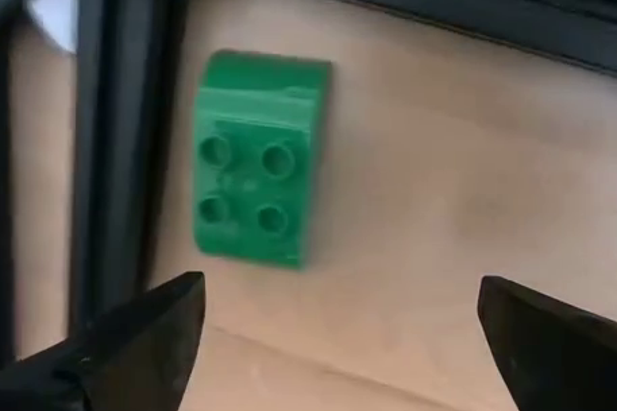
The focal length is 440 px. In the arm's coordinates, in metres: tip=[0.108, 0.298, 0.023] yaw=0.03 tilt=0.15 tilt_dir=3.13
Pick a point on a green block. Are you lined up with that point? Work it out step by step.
Green block: at (259, 159)
Going straight down, the gripper lands at: (353, 250)
Offset right in the picture ~ -0.024 m
Offset up in the picture ~ 0.033 m
Picture right, in the arm's axes = (cos(yaw), sin(yaw)) = (cos(0.03), sin(0.03)) = (1.000, 0.030)
Picture up, in the arm's axes = (-sin(yaw), cos(yaw)) = (-0.030, 1.000)
Move = offset right * picture right + offset up * picture up = -0.024 * (1.000, 0.030) + 0.033 * (-0.030, 1.000) = (-0.025, 0.032) m
Target = tip + move = (0.108, 0.298) + (-0.025, 0.032) = (0.083, 0.330) m
Length of the move = sqrt((-0.025)**2 + 0.032**2) = 0.041 m
Lined up (within 0.02 m)? 0.041 >= 0.02, so no
